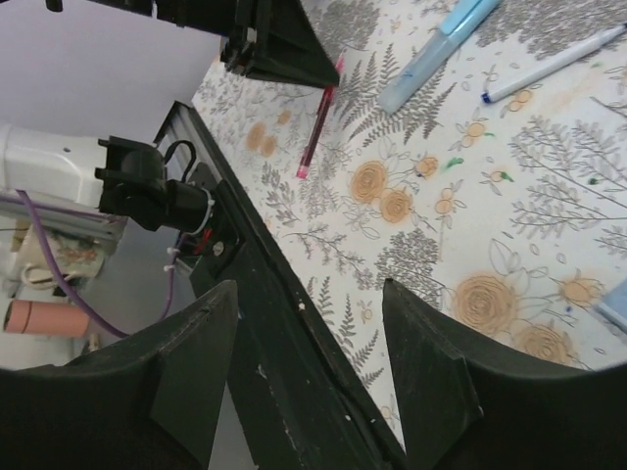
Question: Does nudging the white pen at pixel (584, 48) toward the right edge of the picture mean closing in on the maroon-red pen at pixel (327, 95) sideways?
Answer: No

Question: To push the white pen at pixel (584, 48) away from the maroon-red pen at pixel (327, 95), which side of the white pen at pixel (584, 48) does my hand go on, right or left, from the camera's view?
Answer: Left

